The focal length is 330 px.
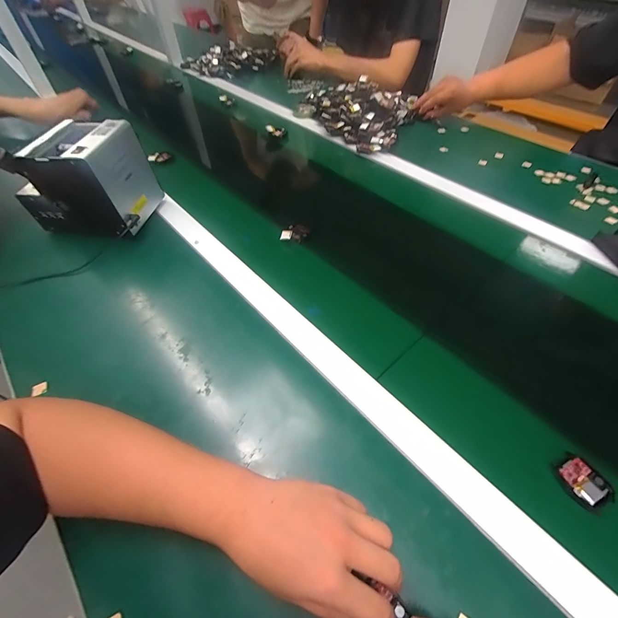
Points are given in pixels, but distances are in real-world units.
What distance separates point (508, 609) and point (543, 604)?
2.9 cm

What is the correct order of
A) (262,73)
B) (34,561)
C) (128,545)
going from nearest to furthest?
1. (34,561)
2. (128,545)
3. (262,73)

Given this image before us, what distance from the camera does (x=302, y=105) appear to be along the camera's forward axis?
86.9 cm

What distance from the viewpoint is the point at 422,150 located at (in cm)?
73.8

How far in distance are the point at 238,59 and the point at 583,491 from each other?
130.9 centimetres

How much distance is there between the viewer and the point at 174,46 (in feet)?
3.513

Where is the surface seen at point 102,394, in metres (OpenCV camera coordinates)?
(-0.259, 0.108, 0.409)

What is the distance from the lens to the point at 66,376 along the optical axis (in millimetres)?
426

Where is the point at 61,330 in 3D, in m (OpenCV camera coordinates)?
(-0.360, 0.031, 0.474)

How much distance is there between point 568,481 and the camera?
12.46 inches

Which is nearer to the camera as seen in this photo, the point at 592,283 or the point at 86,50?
the point at 592,283

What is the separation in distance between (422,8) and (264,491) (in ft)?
3.991

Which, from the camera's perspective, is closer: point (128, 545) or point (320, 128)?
point (128, 545)

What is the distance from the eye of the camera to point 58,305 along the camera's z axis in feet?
1.652

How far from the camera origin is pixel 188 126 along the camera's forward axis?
128.8 cm

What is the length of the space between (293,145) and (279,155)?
9.2 centimetres

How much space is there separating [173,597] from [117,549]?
0.065 metres

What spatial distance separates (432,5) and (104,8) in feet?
5.611

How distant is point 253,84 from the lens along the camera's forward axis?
1066 mm

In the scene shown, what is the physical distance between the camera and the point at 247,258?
23.93 inches

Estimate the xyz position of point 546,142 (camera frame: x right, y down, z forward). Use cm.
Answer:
(156.9, -110.0, 215.0)

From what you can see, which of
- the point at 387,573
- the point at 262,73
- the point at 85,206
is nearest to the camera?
the point at 387,573
